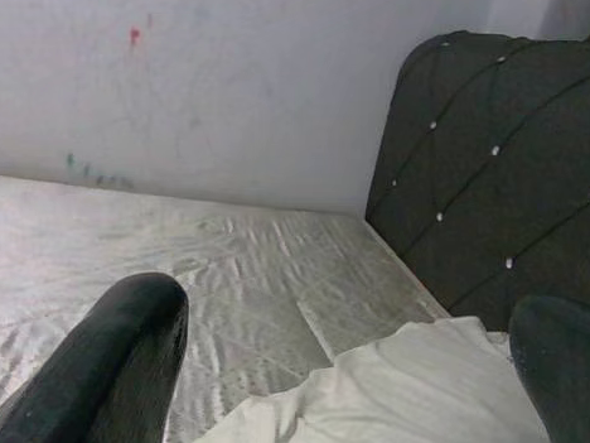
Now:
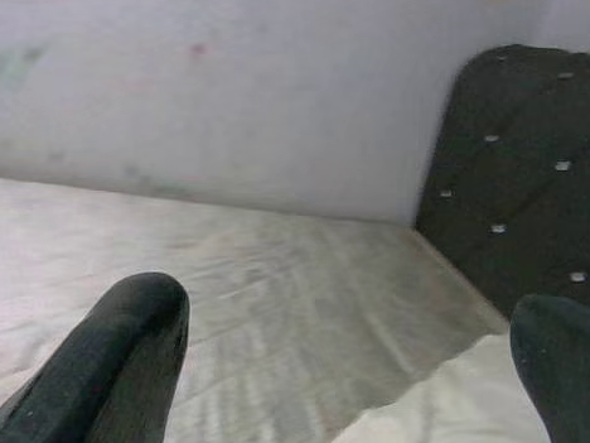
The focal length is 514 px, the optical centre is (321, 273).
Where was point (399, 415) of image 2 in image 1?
[275, 403]
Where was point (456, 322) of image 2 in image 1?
[392, 311]
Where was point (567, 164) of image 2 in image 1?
[499, 149]
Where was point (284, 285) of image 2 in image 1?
[214, 275]
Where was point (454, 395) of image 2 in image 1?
[341, 382]
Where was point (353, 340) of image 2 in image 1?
[277, 329]
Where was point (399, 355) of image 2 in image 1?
[323, 344]
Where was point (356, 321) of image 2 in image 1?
[284, 310]
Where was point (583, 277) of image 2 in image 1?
[511, 262]
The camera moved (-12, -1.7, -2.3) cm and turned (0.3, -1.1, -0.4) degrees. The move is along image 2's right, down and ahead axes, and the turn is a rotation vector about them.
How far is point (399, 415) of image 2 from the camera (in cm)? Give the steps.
In image 1: (275, 403)
Lens distortion: small
Corrected for the turn = (275, 403) rotated by (-0.3, 1.1, 0.4) degrees = (284, 405)
Disparity in x = 284 − 399 = -115 px
Pixels from centre = 284 − 321 = -37 px
Depth = (focal length × move right − pixels from centre × move ahead) ÷ disparity = (514 × (-12) − (-37) × (-2.3)) ÷ (-115) = (-6168 − 85.1) ÷ (-115) = -6253.1 ÷ (-115) = 54.4 cm
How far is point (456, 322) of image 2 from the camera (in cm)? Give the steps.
In image 1: (392, 311)
Lens distortion: small
Corrected for the turn = (392, 311) rotated by (-0.3, 1.1, 0.4) degrees = (402, 314)
Disparity in x = 402 − 456 = -54 px
Pixels from centre = 402 − 321 = 81 px
Depth = (focal length × move right − pixels from centre × move ahead) ÷ disparity = (514 × (-12) − 81 × (-2.3)) ÷ (-54) = (-6168 − (-186.3)) ÷ (-54) = -5981.7 ÷ (-54) = 110.8 cm
